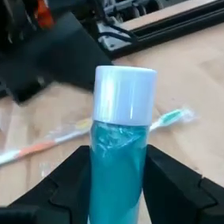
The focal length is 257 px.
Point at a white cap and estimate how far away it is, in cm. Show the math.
Location: (124, 96)
Endpoints: (93, 93), (153, 98)
Span in pixels = √((153 − 93)² + (98 − 93)²) = 60 px
Real span ≈ 2.2 cm
Distance = focal length × real span ÷ span in pixels = 257 × 2.2 ÷ 60 = 9.4 cm
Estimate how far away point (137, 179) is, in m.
0.091
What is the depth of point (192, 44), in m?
0.467
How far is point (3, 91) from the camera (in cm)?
51.9
